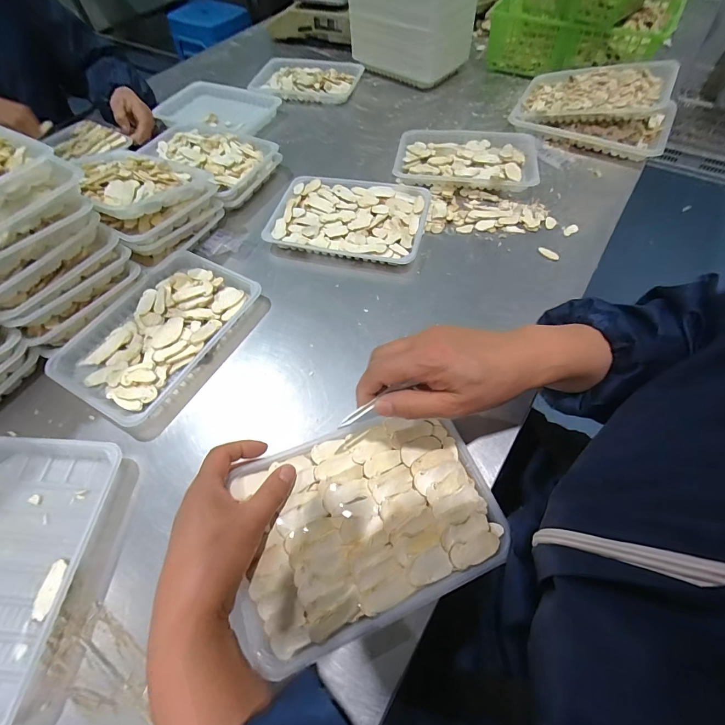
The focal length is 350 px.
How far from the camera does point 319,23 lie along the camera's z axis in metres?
0.927

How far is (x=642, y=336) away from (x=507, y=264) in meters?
0.255

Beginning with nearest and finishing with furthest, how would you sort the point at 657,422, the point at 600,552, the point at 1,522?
the point at 600,552 → the point at 657,422 → the point at 1,522

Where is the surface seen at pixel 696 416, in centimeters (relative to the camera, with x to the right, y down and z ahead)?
(19.2, 3.1, 20.4)

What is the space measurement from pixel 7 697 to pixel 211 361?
333mm

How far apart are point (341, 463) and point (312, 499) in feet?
0.136

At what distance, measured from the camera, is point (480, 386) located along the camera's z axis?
0.269 m

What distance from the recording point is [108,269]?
0.458 m

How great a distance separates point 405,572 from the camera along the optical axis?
29.8 cm

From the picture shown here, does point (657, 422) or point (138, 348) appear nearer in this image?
point (657, 422)

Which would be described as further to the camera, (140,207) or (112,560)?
(140,207)

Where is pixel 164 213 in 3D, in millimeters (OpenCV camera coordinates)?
(-282, -212, 505)

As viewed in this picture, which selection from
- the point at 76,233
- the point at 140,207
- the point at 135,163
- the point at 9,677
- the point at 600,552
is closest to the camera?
the point at 600,552

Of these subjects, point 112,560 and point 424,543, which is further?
point 112,560

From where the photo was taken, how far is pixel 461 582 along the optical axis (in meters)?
0.296

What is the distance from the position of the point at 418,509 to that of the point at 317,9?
47.08 inches

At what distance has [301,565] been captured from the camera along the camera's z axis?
0.292 m

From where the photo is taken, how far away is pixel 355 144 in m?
0.694

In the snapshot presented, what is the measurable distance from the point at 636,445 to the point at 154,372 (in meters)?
0.471

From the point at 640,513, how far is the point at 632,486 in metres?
0.019

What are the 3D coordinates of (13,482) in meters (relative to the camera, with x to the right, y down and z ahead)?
(-0.370, 0.128, 0.377)

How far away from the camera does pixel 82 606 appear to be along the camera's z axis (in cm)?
32.2

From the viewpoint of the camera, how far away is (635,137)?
63.7cm
